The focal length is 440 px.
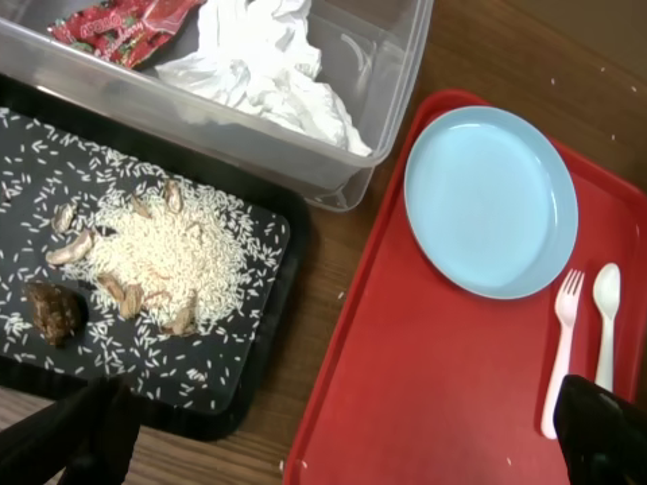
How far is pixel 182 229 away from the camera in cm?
34.8

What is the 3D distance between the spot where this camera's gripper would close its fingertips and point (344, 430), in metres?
0.280

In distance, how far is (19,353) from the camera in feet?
1.017

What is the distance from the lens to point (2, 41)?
27.0cm

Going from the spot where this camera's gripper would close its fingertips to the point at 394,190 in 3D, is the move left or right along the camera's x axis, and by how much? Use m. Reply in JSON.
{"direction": "right", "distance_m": 0.060}

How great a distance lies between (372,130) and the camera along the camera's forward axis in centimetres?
33.3

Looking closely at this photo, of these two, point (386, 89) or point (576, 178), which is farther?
point (576, 178)

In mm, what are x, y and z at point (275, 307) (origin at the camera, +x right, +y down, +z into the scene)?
(-37, 51, 347)

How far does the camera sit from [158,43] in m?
0.363

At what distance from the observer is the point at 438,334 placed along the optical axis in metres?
0.382

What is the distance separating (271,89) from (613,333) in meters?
0.398

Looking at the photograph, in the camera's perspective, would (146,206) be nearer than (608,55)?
Yes

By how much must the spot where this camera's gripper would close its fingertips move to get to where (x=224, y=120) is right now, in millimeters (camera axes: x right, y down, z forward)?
(-66, -110, 183)

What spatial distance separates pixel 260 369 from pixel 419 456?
0.155 metres

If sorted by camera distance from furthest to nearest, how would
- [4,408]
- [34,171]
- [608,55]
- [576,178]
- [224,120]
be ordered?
[608,55] → [576,178] → [34,171] → [4,408] → [224,120]

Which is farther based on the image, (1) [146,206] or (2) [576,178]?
(2) [576,178]

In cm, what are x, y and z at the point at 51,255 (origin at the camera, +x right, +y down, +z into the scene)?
(-19.6, 0.9, 32.5)

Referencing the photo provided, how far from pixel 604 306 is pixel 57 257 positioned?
0.482 meters

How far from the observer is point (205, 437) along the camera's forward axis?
0.996 ft

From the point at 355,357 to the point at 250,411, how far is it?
9.3cm

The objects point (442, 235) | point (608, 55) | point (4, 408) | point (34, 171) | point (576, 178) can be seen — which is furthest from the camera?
point (608, 55)

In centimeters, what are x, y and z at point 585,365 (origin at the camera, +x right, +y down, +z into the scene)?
(25.4, 12.0, 40.8)

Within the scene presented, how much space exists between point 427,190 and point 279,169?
0.144 m

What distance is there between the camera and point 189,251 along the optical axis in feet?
1.135

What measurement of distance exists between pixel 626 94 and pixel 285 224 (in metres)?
0.439

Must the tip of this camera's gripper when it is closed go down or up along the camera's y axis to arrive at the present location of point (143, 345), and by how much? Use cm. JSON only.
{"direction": "down", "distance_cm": 4.2}

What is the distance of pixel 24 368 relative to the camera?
30.8 cm
